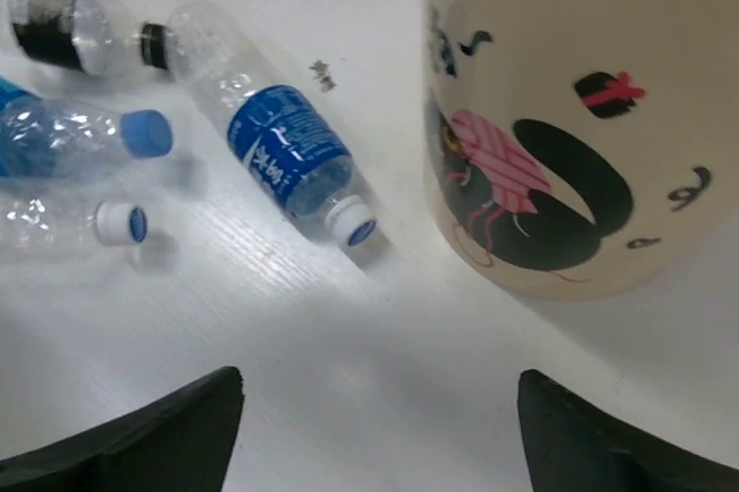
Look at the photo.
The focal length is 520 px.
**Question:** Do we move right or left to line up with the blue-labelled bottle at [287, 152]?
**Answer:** left

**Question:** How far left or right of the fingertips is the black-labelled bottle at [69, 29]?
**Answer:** left: 238 mm

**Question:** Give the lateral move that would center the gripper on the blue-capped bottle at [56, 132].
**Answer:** left: 238 mm

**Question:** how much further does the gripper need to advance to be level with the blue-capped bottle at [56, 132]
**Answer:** ~249 mm

